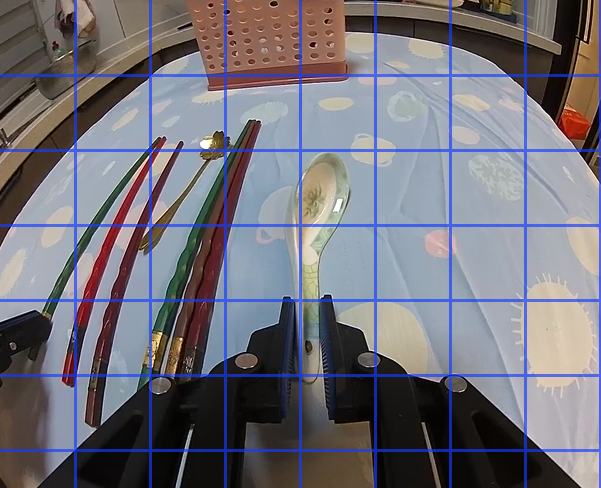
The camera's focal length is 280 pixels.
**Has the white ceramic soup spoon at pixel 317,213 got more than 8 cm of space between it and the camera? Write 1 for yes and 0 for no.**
1

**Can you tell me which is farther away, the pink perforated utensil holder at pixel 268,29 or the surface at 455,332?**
the pink perforated utensil holder at pixel 268,29

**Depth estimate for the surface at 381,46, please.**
~35.8 cm

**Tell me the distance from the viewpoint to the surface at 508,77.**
~30.4 cm

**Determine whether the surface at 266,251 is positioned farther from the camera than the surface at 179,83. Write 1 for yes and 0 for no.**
0

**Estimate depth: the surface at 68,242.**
~18.1 cm

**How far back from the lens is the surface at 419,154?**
~18.8 cm

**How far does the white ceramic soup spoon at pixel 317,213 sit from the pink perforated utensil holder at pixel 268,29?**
~24.5 cm

